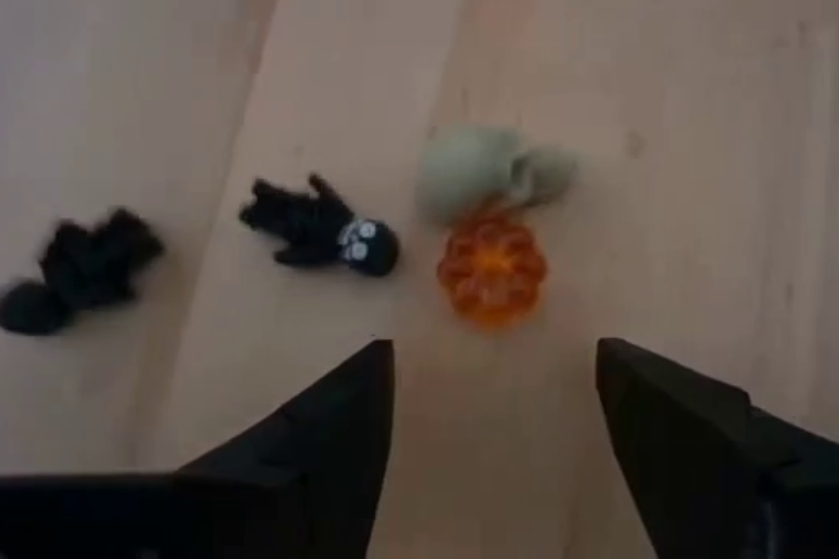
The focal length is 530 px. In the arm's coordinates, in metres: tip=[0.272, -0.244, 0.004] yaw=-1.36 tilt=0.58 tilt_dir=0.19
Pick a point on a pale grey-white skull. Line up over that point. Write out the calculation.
Pale grey-white skull: pixel (487, 169)
Spot straight below the gripper: (500, 366)
Offset right in the image ≈ -0.005 m
Offset up in the image ≈ 0.040 m
Image right, in the arm's axes = (cos(yaw), sin(yaw)) = (cos(-1.36), sin(-1.36)) = (0.209, -0.978)
Image up, in the arm's axes = (-sin(yaw), cos(yaw)) = (0.978, 0.209)
Move = offset right · image right + offset up · image up = -0.005 · (0.209, -0.978) + 0.040 · (0.978, 0.209) = (0.038, 0.013) m
Goal = tip + move = (0.272, -0.244) + (0.038, 0.013) = (0.310, -0.231) m
Distance to move = √(0.038² + 0.013²) = 0.040 m
Already lined up (within 0.02 m)? 0.040 ≥ 0.02, so no
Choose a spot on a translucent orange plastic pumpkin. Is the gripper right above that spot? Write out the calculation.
Translucent orange plastic pumpkin: pixel (492, 271)
Spot straight below the gripper: (500, 366)
Offset right in the image ≈ -0.003 m
Offset up in the image ≈ 0.020 m
Image right, in the arm's axes = (cos(yaw), sin(yaw)) = (cos(-1.36), sin(-1.36)) = (0.209, -0.978)
Image up, in the arm's axes = (-sin(yaw), cos(yaw)) = (0.978, 0.209)
Move = offset right · image right + offset up · image up = -0.003 · (0.209, -0.978) + 0.020 · (0.978, 0.209) = (0.019, 0.007) m
Goal = tip + move = (0.272, -0.244) + (0.019, 0.007) = (0.291, -0.237) m
Distance to move = √(0.019² + 0.007²) = 0.02025 m
Lined up (within 0.02 m)? 0.02025 ≥ 0.02, so no
